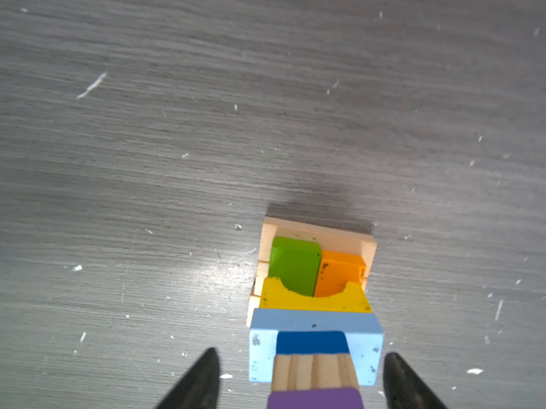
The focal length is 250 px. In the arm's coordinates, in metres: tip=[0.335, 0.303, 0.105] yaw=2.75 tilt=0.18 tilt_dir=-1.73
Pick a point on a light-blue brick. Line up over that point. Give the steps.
Light-blue brick: at (314, 319)
Spot straight below the gripper: (299, 364)
Error right in the image ≈ 0.006 m
Error up in the image ≈ -0.001 m
Image right, in the arm's axes = (cos(yaw), sin(yaw)) = (cos(2.75), sin(2.75)) = (-0.924, 0.382)
Image up, in the arm's axes = (-sin(yaw), cos(yaw)) = (-0.382, -0.924)
Move = error right · image right + error up · image up = 0.006 · (-0.924, 0.382) + (-0.001) · (-0.382, -0.924) = (-0.005, 0.003) m
New position = tip + move = (0.335, 0.303) + (-0.005, 0.003) = (0.330, 0.306) m
Length of the move = √((-0.005)² + 0.003²) = 0.006 m
Already lined up (within 0.02 m)? 0.006 < 0.02, so yes
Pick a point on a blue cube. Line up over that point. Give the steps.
Blue cube: at (311, 342)
Spot straight below the gripper: (299, 364)
Error right in the image ≈ 0.004 m
Error up in the image ≈ 0.001 m
Image right, in the arm's axes = (cos(yaw), sin(yaw)) = (cos(2.75), sin(2.75)) = (-0.924, 0.382)
Image up, in the arm's axes = (-sin(yaw), cos(yaw)) = (-0.382, -0.924)
Move = error right · image right + error up · image up = 0.004 · (-0.924, 0.382) + 0.001 · (-0.382, -0.924) = (-0.004, 0.001) m
New position = tip + move = (0.335, 0.303) + (-0.004, 0.001) = (0.331, 0.304) m
Length of the move = √((-0.004)² + 0.001²) = 0.004 m
Already lined up (within 0.02 m)? 0.004 < 0.02, so yes
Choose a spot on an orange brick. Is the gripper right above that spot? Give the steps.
Orange brick: at (340, 271)
Spot straight below the gripper: (299, 364)
Error right in the image ≈ 0.021 m
Error up in the image ≈ 0.003 m
Image right, in the arm's axes = (cos(yaw), sin(yaw)) = (cos(2.75), sin(2.75)) = (-0.924, 0.382)
Image up, in the arm's axes = (-sin(yaw), cos(yaw)) = (-0.382, -0.924)
Move = error right · image right + error up · image up = 0.021 · (-0.924, 0.382) + 0.003 · (-0.382, -0.924) = (-0.021, 0.005) m
New position = tip + move = (0.335, 0.303) + (-0.021, 0.005) = (0.314, 0.308) m
Length of the move = √((-0.021)² + 0.005²) = 0.022 m
Lined up (within 0.02 m)? 0.022 ≥ 0.02, so no
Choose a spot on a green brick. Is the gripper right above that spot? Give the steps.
Green brick: at (294, 265)
Spot straight below the gripper: (299, 364)
Error right in the image ≈ -0.006 m
Error up in the image ≈ 0.007 m
Image right, in the arm's axes = (cos(yaw), sin(yaw)) = (cos(2.75), sin(2.75)) = (-0.924, 0.382)
Image up, in the arm's axes = (-sin(yaw), cos(yaw)) = (-0.382, -0.924)
Move = error right · image right + error up · image up = -0.006 · (-0.924, 0.382) + 0.007 · (-0.382, -0.924) = (0.003, -0.009) m
New position = tip + move = (0.335, 0.303) + (0.003, -0.009) = (0.338, 0.294) m
Length of the move = √(0.003² + (-0.009)²) = 0.009 m
Lined up (within 0.02 m)? 0.009 < 0.02, so yes
